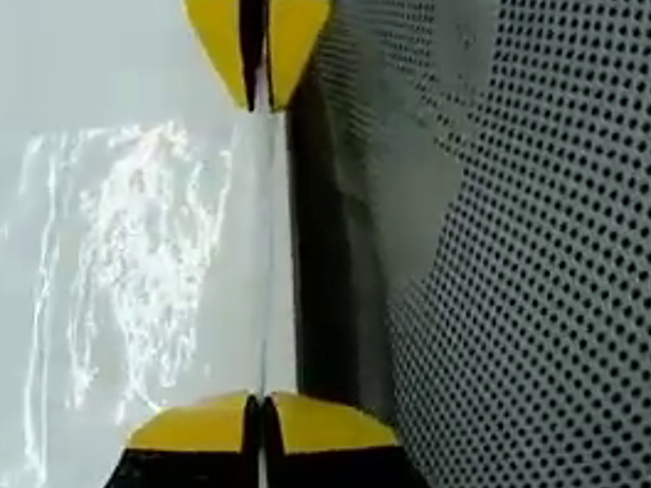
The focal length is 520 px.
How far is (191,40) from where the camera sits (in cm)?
24.6

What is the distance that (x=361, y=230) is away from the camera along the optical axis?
0.20m

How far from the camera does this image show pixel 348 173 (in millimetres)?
212

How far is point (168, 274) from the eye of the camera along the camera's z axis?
0.655 ft

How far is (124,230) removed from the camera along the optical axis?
209mm

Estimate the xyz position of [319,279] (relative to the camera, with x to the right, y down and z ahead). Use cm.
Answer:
(-0.2, 1.4, 20.0)

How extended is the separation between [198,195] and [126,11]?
136mm

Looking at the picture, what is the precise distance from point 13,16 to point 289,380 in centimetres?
29.0

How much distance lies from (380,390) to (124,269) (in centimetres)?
11.1

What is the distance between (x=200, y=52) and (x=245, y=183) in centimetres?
8.1

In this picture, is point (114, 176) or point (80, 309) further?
point (114, 176)

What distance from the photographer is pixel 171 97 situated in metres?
0.23

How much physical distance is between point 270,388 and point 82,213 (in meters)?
0.11

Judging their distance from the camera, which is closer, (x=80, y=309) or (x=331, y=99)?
(x=80, y=309)

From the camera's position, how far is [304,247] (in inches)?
8.09

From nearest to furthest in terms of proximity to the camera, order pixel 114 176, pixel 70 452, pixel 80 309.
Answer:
pixel 70 452, pixel 80 309, pixel 114 176

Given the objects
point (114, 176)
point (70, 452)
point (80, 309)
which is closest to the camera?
point (70, 452)

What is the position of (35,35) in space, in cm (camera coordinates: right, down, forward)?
(-17.5, -12.2, 26.3)

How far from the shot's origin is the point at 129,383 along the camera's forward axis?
0.603 ft

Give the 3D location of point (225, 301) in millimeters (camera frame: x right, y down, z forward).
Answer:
(-37, 22, 194)

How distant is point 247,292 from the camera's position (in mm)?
194

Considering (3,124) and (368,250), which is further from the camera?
(3,124)

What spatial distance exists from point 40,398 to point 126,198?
95 mm
